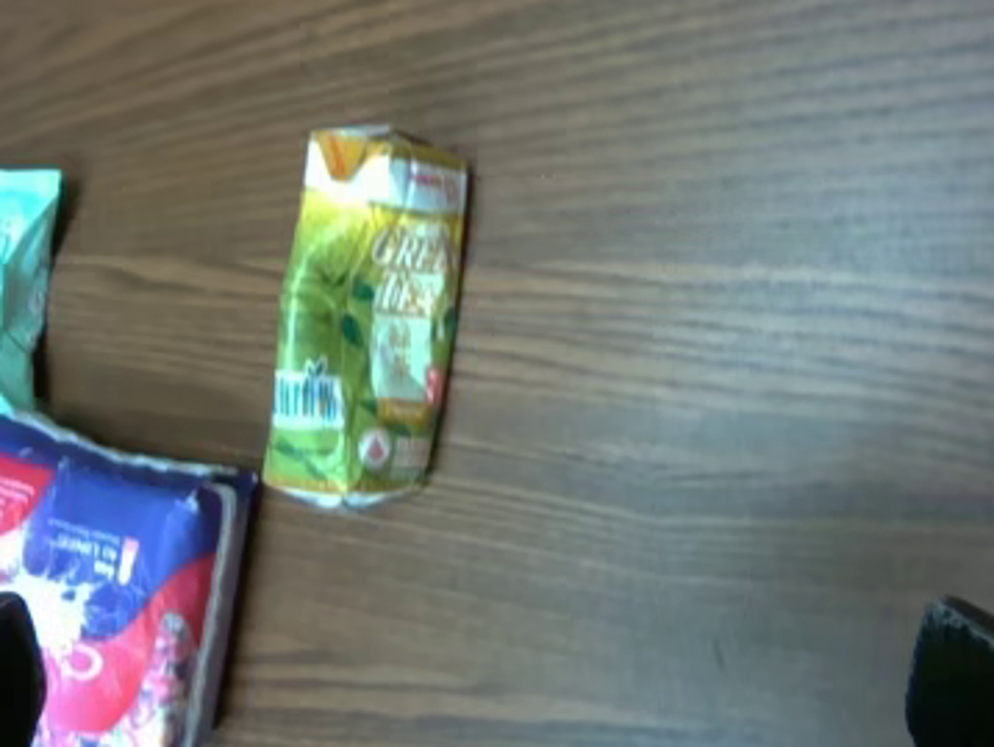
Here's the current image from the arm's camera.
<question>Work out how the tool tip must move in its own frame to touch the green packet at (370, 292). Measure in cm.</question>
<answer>left 4, down 6, forward 23</answer>
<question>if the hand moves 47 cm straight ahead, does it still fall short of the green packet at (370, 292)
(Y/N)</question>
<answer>N</answer>
